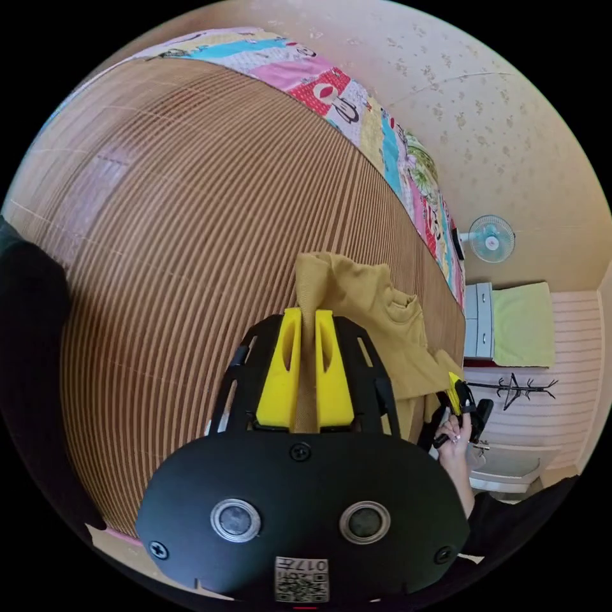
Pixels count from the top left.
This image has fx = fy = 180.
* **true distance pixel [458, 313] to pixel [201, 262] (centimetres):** 119.6
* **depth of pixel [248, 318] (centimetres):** 16.9
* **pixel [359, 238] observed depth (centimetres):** 28.0
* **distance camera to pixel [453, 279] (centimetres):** 80.4
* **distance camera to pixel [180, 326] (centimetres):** 13.1
